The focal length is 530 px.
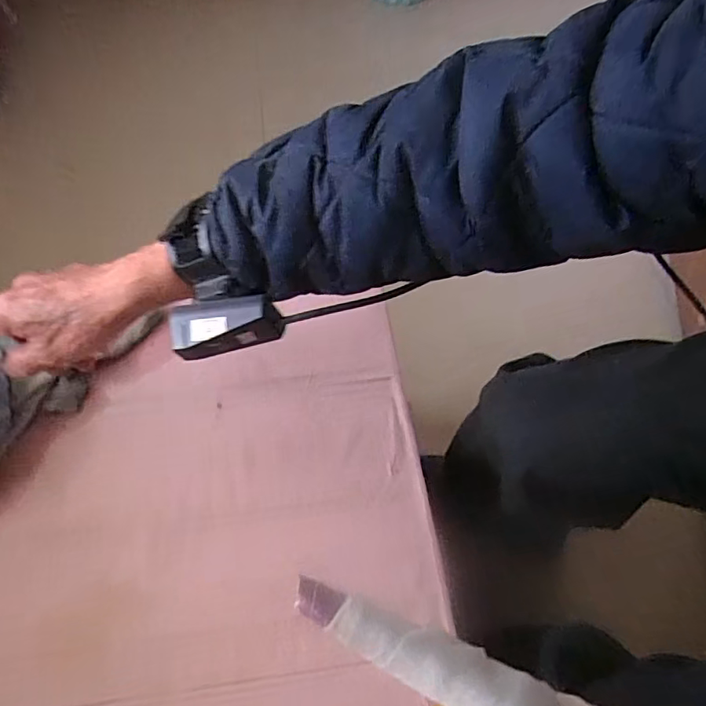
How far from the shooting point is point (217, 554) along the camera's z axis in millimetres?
457

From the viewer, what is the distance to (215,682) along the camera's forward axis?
0.412 m

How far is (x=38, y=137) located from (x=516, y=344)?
5.109 feet

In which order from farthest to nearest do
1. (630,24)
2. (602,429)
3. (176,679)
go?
1. (602,429)
2. (176,679)
3. (630,24)

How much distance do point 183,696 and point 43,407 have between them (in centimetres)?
29.5

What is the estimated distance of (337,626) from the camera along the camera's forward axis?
0.290 metres

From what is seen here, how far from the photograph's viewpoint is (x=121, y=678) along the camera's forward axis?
0.412 m

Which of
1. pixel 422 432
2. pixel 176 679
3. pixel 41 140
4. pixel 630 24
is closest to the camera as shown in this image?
pixel 630 24

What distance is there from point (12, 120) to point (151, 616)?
1.550m

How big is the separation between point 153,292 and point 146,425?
0.697ft

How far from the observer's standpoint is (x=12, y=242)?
1646 millimetres

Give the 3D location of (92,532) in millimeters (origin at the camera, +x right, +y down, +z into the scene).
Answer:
(-232, 160, 465)

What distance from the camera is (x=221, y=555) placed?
0.456 metres

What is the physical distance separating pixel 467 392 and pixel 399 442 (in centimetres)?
50.4

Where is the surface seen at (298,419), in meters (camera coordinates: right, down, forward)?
(-0.055, 0.067, 0.524)

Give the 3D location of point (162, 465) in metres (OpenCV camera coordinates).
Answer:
(-0.180, 0.107, 0.497)

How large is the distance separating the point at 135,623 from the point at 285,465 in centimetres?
17.7

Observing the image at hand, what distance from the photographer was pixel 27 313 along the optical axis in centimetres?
35.5

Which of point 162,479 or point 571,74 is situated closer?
point 571,74

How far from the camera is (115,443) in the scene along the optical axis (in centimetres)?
50.8

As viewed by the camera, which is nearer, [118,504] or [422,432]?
[118,504]

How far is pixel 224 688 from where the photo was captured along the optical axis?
411 millimetres

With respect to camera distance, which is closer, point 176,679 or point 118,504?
point 176,679
